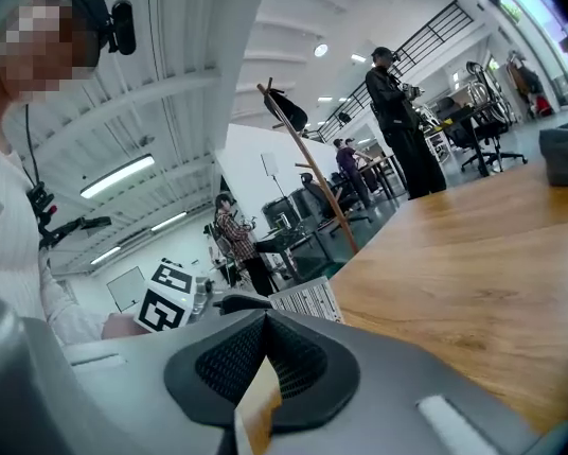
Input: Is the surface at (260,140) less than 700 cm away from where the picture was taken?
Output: Yes
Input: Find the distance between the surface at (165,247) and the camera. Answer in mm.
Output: 3725 mm
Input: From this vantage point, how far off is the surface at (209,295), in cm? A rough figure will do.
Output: 21 cm
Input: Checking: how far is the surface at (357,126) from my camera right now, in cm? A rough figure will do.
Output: 517 cm
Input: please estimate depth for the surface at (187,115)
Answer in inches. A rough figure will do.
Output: 69 in
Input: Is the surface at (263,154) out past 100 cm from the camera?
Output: Yes
